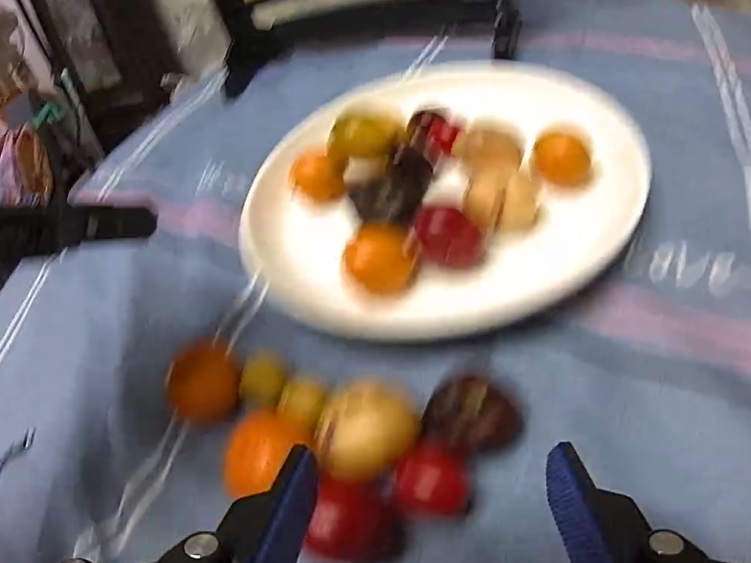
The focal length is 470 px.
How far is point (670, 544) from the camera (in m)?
0.072
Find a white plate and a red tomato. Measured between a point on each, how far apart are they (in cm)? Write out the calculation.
White plate: pixel (290, 241), depth ≈ 28.6 cm
Red tomato: pixel (430, 481), depth ≈ 17.3 cm
Gap across the image ≈ 14.7 cm
Depth gap = 28.6 - 17.3 = 11.3 cm
Straight-line distance = √(gap across the image² + depth gap²) = √(14.7² + 11.3²) = 18.5 cm
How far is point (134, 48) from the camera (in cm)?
109.7
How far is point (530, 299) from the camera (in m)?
0.200
